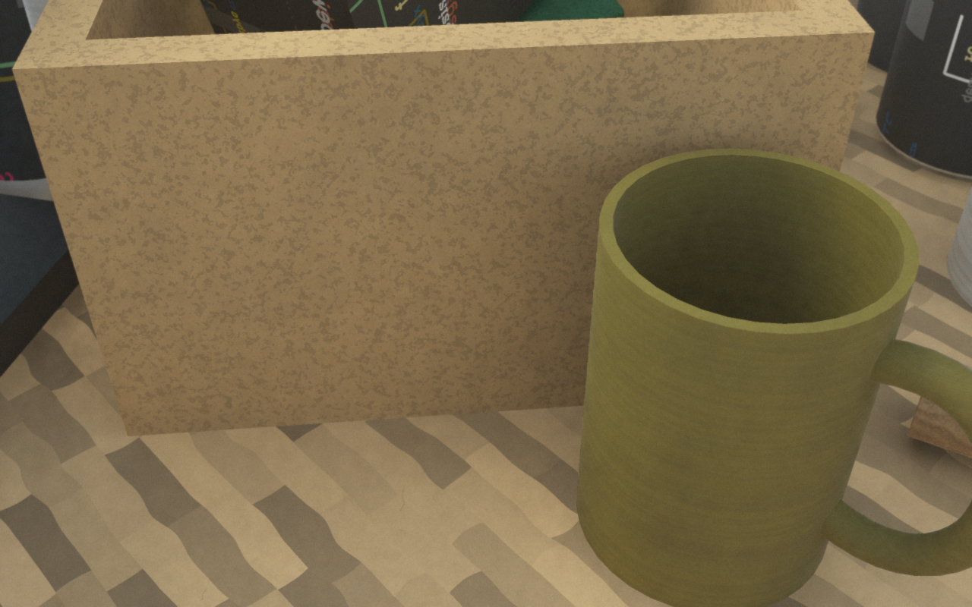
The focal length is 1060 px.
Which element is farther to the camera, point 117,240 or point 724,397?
point 117,240

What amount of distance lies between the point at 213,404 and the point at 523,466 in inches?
3.63

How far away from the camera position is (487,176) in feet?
0.881

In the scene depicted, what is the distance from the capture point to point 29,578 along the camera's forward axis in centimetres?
27.6

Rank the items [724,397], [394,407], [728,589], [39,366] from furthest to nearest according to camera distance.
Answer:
[39,366]
[394,407]
[728,589]
[724,397]

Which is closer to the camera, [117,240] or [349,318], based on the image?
[117,240]

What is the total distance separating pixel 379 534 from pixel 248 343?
64 millimetres

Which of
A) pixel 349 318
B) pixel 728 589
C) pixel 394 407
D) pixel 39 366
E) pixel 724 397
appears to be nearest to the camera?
pixel 724 397

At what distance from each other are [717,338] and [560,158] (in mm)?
75

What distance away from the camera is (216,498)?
0.975ft

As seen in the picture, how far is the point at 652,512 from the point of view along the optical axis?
0.829 feet

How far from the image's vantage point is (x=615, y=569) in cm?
27.6

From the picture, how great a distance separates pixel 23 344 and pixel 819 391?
252 millimetres

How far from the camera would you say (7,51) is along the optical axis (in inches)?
14.27

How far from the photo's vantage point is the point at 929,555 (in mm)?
242

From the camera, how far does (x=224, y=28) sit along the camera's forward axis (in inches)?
13.35

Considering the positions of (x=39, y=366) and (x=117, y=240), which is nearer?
(x=117, y=240)

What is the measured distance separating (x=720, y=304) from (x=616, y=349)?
0.064 metres

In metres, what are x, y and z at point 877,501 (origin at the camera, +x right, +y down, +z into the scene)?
(0.109, 0.055, 0.296)

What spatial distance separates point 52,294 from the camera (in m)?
0.356

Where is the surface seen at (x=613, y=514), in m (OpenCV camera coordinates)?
(0.032, 0.053, 0.265)

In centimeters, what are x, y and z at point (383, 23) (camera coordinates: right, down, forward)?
(-2.9, -8.0, 30.3)
